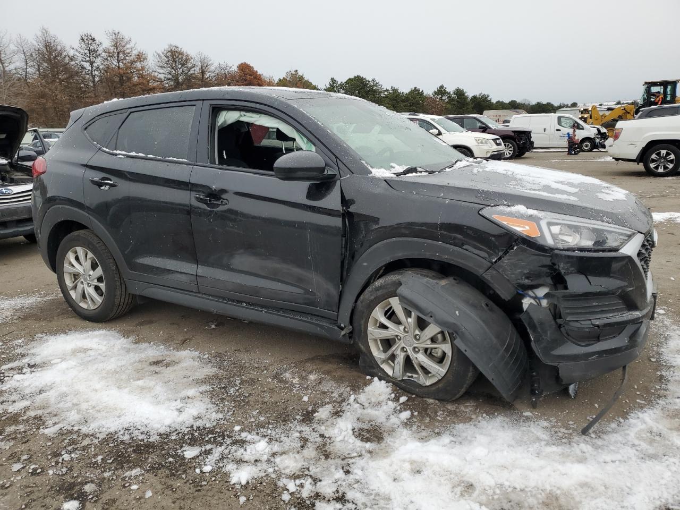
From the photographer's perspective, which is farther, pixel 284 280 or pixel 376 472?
pixel 284 280

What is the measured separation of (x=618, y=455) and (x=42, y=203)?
4.40 m

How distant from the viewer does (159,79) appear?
5341 cm

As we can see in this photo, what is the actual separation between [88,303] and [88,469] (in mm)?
2102

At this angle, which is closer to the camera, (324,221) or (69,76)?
(324,221)

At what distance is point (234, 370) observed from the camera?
3400 millimetres

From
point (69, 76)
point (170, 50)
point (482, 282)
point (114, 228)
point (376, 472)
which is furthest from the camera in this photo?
point (170, 50)

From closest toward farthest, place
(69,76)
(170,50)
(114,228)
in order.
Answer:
(114,228) → (69,76) → (170,50)

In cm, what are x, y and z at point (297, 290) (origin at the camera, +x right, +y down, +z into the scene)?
(-26, 22, 317)

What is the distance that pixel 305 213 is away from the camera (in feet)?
9.94

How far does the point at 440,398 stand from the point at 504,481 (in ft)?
2.14

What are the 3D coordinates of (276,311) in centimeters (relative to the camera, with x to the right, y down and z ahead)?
(-40, 36, 329)

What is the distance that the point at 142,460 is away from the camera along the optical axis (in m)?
2.49

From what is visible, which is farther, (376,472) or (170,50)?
(170,50)

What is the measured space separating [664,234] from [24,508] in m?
6.92

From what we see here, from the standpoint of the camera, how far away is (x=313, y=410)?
286 centimetres

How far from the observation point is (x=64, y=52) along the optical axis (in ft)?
160

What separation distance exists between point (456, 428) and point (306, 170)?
158 cm

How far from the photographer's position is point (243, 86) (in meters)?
3.62

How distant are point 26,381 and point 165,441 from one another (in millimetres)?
1325

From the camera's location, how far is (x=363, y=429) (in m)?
2.66

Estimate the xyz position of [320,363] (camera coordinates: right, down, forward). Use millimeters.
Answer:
(-129, 718, 3455)

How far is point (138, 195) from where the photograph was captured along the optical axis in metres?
3.68
